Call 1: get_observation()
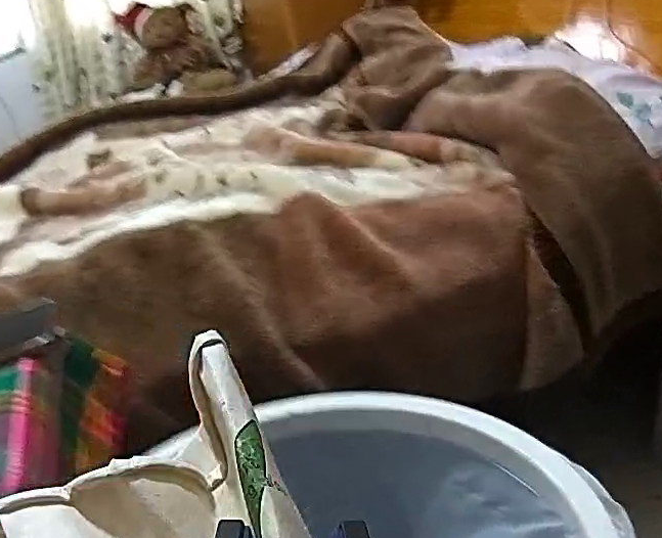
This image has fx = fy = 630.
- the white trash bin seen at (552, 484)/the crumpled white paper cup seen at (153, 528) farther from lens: The white trash bin
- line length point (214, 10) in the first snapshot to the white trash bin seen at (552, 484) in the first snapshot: 2631 millimetres
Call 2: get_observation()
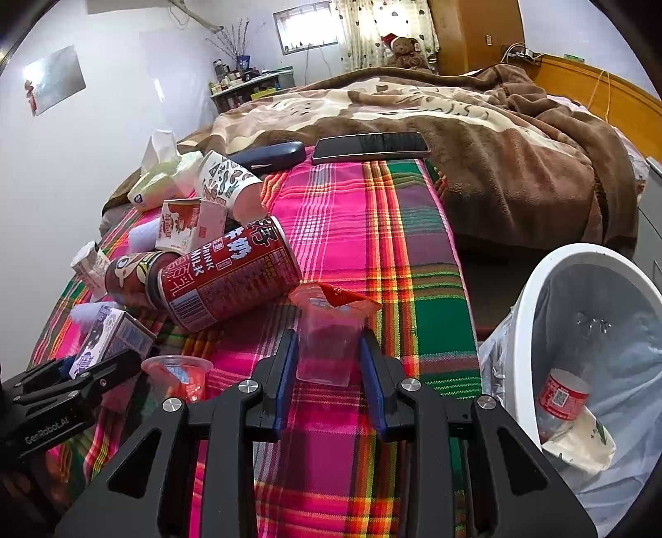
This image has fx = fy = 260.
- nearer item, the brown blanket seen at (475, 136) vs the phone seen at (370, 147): The phone
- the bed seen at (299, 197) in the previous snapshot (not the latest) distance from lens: 743 millimetres
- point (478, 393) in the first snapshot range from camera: 707 millimetres
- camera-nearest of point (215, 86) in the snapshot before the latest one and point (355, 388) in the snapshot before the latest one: Point (355, 388) in the snapshot before the latest one
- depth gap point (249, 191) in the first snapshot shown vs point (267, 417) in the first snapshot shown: 494 millimetres
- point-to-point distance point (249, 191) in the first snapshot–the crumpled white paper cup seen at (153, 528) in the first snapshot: 697 millimetres
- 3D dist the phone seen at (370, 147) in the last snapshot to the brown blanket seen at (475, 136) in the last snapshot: 326 millimetres
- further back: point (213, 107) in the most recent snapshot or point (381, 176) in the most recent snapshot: Point (213, 107) in the most recent snapshot
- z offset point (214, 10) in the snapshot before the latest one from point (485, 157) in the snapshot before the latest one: 1695 millimetres
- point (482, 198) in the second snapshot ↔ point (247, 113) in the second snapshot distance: 1109 millimetres
